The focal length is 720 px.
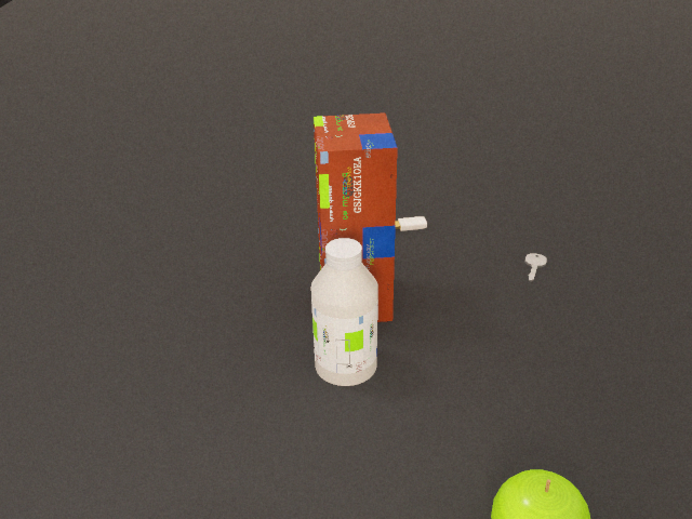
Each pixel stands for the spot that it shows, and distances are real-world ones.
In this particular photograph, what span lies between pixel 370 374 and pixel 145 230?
369 mm

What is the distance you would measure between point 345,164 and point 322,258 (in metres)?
0.10

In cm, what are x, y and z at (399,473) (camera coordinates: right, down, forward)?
(4.2, 16.8, 56.8)

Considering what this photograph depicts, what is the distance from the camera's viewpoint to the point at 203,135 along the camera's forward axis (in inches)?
43.04

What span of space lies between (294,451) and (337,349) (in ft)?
0.31

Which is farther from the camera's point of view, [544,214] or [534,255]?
[544,214]

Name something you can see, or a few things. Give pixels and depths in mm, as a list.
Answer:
- bottle [345,316]: 603 mm
- plug [411,223]: 858 mm
- box [359,193]: 636 mm
- key [534,263]: 797 mm

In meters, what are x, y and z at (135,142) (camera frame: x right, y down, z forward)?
(-0.314, -0.175, 1.078)

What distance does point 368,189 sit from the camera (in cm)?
63.5

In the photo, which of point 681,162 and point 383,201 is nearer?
point 383,201

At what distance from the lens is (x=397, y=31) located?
1500 millimetres

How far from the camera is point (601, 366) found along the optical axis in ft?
2.18

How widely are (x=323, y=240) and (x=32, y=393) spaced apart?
295mm

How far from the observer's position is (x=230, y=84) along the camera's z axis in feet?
4.15

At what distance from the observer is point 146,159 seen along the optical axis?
3.379 feet

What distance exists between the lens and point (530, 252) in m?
0.82

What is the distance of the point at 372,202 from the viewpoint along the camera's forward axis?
64.3cm

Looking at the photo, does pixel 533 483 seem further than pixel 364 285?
No
